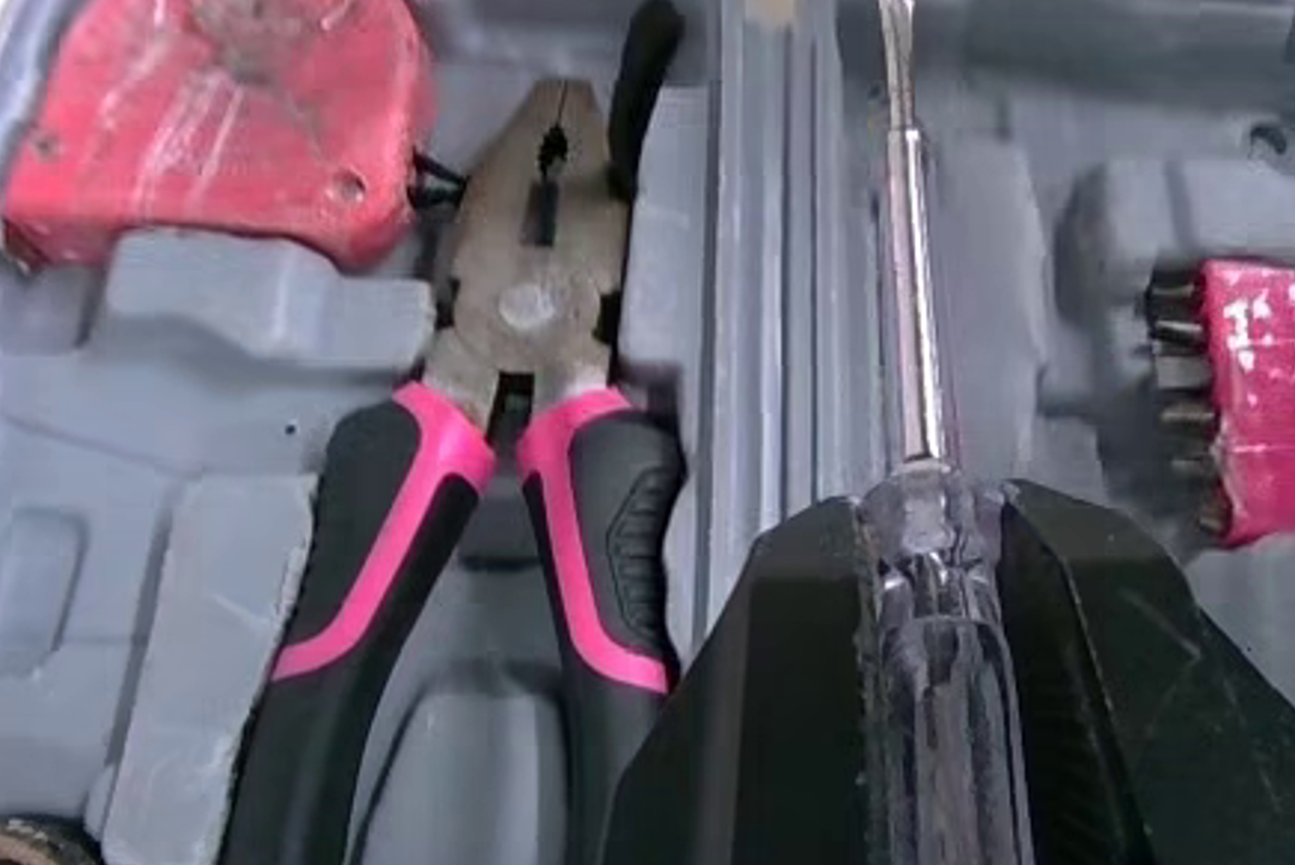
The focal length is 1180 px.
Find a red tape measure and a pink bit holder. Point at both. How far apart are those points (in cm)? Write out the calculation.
Red tape measure: at (212, 102), depth: about 17.9 cm
Pink bit holder: at (1266, 399), depth: about 17.4 cm
Offset in the image plane: about 16.7 cm
Depth offset = 17.9 - 17.4 = 0.5 cm
Straight-line distance = sqrt(offset in the image plane^2 + depth offset^2) = sqrt(16.7^2 + 0.5^2) = 16.7 cm
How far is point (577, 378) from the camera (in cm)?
16.5
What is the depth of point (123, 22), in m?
0.185
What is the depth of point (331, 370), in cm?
16.7
